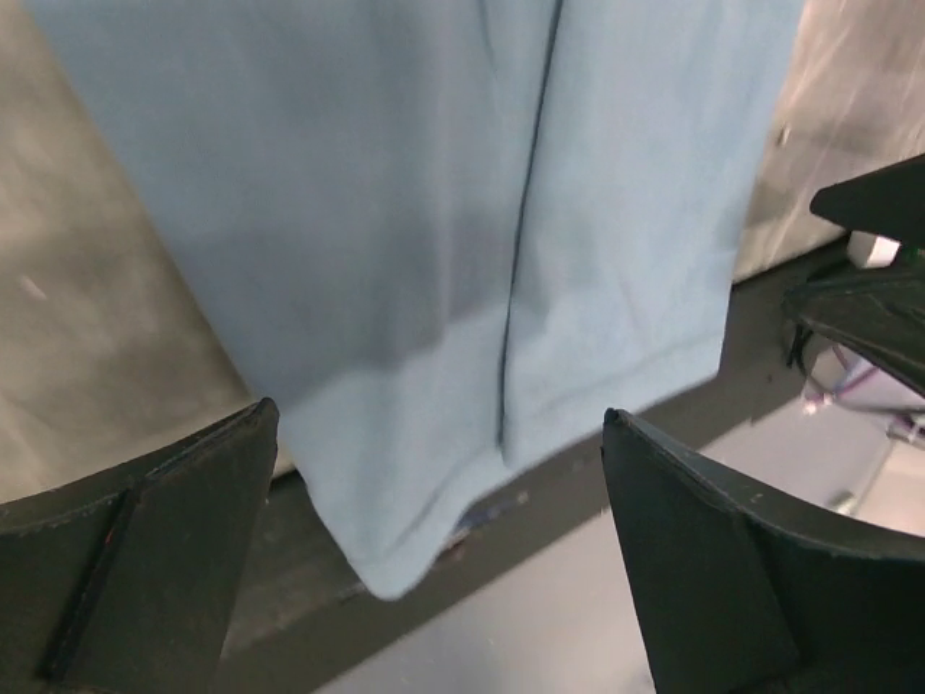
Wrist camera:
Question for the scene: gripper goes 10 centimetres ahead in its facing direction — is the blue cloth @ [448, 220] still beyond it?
No

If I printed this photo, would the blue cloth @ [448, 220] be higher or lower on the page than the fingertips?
Higher

